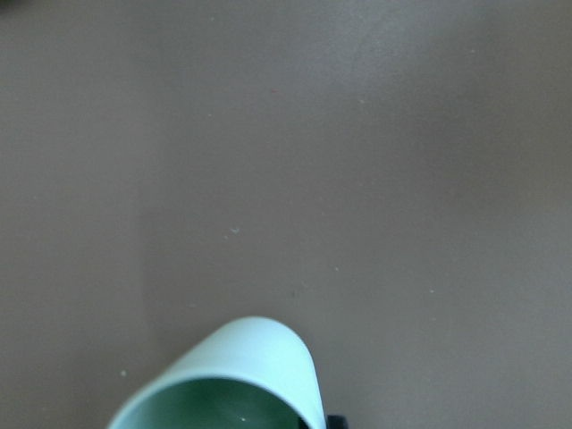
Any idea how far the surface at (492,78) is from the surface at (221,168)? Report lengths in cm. About 14.2 cm.
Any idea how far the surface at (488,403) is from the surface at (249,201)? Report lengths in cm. About 15.4 cm.
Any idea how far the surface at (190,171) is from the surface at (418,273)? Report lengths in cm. About 12.6 cm.
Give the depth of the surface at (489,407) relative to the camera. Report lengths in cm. About 20.1 cm.
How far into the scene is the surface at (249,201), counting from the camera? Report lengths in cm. About 21.1 cm.
